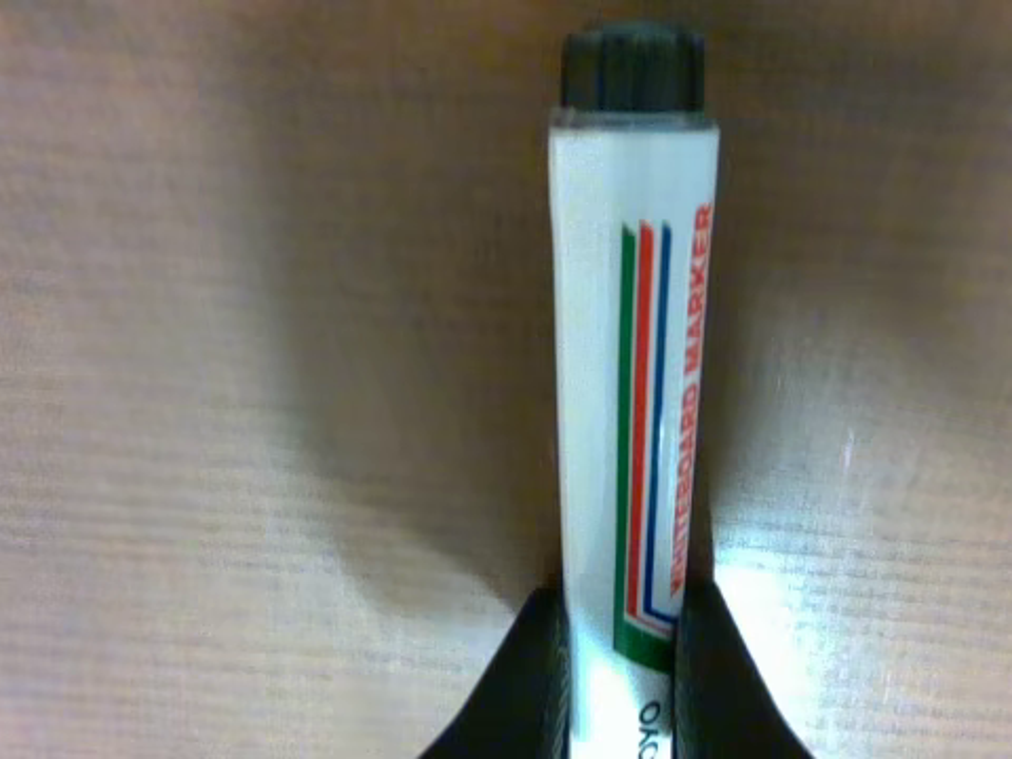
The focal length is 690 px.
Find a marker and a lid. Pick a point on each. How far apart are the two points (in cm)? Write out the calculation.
Marker: pixel (633, 129), depth ≈ 5.9 cm
Lid: pixel (633, 62), depth ≈ 6.4 cm
Gap across the image ≈ 0.8 cm
Depth gap = 6.4 − 5.9 = 0.5 cm
Total distance = √(gap across the image² + depth gap²) = √(0.8² + 0.5²) = 0.9 cm
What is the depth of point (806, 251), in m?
0.08
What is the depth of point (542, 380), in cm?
8.3
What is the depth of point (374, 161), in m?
0.07
